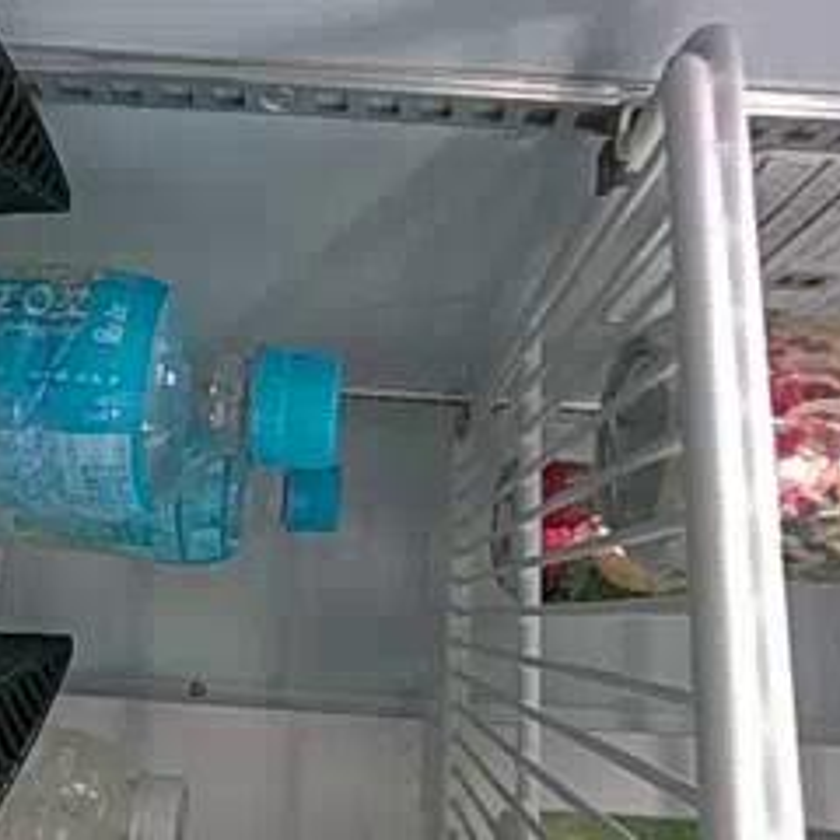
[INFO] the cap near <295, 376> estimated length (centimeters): 3
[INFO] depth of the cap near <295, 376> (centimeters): 19
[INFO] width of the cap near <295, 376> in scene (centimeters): 2
